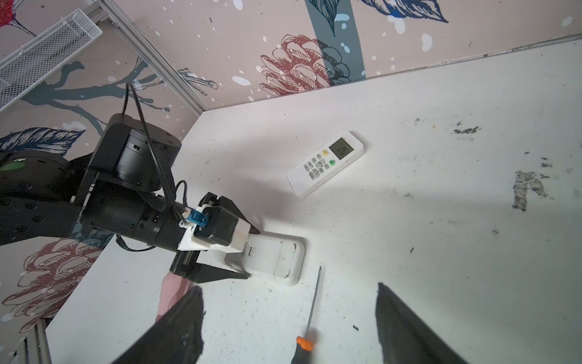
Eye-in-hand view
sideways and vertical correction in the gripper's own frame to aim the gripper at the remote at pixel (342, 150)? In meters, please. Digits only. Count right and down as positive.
[0.089, 0.024]
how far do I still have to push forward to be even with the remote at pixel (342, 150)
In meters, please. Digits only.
0.253
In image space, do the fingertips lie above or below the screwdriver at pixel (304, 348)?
Above
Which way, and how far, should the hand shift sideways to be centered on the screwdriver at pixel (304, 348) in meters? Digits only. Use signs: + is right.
0.016
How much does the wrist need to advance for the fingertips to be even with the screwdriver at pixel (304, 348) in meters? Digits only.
0.055
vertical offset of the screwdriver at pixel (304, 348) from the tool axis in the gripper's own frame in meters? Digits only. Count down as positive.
0.157
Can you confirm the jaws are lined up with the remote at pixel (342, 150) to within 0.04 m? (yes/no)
No
